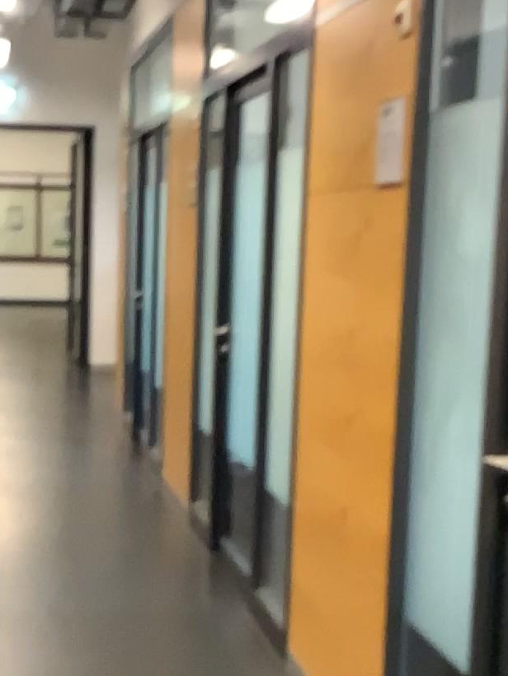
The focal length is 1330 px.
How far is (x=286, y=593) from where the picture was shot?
4.36 m

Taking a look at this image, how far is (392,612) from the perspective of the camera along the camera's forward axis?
10.9 ft

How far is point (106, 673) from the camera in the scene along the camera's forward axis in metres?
4.30

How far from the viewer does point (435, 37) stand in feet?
10.9

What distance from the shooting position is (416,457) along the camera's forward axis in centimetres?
321

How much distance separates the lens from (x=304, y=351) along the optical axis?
3.96 m

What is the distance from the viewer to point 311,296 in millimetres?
3874

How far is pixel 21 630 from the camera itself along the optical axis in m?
4.69

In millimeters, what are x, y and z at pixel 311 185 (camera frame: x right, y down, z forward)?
(157, -424, 3794)

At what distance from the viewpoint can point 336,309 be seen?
3.73 meters
